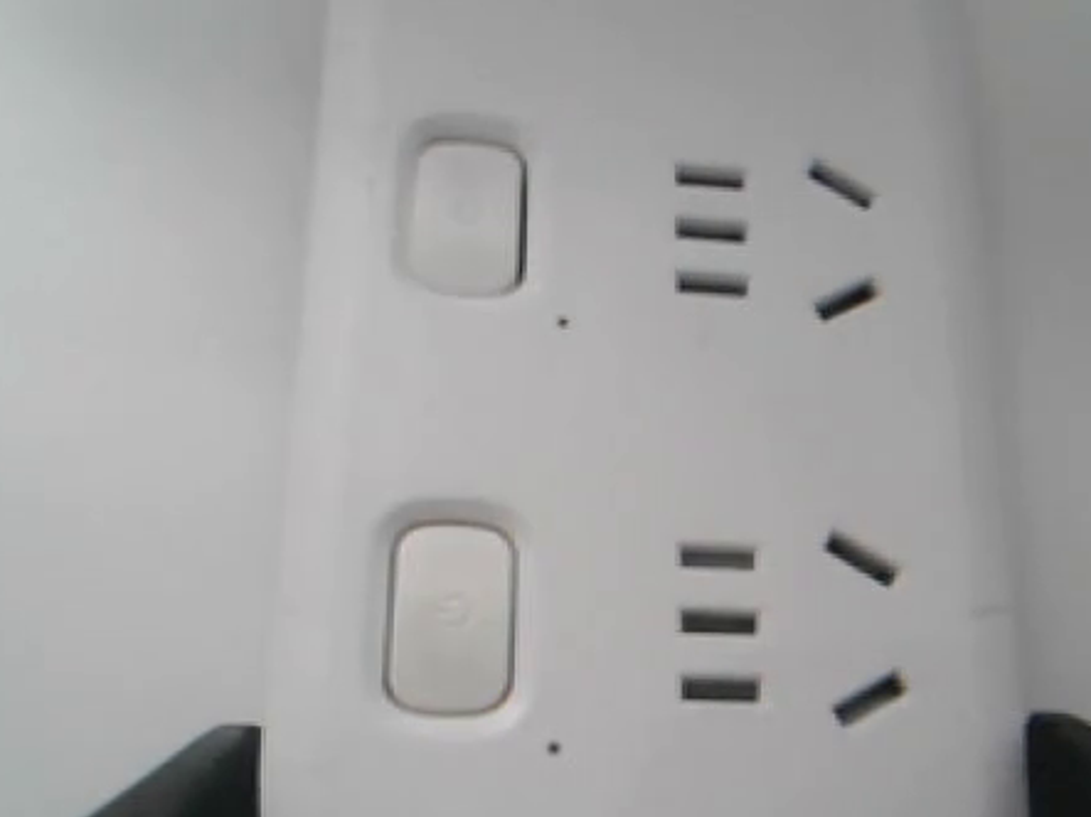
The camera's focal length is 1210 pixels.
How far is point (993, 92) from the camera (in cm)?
17.0
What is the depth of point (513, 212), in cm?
12.1
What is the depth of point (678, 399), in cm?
11.7
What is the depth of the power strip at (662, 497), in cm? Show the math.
True span ≈ 6.8 cm
Opposite edges: (289, 497), (993, 497)
Span in pixels = 993 - 289 = 704 px
Depth = focal length * true span / span in pixels = 1210 * 6.8 / 704 = 11.7 cm
